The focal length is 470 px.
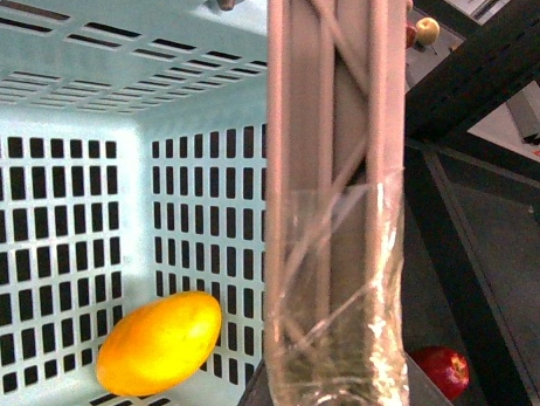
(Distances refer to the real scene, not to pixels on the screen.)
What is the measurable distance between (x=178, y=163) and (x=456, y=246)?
2.123 ft

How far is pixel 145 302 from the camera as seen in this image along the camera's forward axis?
0.378m

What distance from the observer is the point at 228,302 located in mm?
327

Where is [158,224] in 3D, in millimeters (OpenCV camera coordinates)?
(-92, 18, 386)

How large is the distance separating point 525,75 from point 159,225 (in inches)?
31.24

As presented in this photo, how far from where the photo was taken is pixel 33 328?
0.325 m

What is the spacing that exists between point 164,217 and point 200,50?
0.185 metres

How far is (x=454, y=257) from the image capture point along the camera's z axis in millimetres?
839

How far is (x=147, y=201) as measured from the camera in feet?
1.228

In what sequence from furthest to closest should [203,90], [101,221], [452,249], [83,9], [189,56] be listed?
[452,249] > [101,221] > [203,90] > [189,56] > [83,9]

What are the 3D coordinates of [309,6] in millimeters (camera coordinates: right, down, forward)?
(6, -28, 67)

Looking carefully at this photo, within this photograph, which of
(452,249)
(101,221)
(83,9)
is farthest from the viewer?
(452,249)

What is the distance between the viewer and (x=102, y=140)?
1.153 feet

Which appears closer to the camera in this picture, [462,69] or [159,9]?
[159,9]

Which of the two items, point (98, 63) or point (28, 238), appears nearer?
point (98, 63)

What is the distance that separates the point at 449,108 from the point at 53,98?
0.834 m

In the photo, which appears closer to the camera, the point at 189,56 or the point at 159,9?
the point at 159,9

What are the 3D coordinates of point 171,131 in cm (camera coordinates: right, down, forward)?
(-7.2, -5.2, 34.4)

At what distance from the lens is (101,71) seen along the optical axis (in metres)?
0.234

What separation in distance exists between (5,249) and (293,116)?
0.994 feet

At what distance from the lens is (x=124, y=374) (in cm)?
31.8

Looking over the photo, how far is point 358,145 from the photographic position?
6.8 centimetres

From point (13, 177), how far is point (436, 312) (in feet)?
2.307
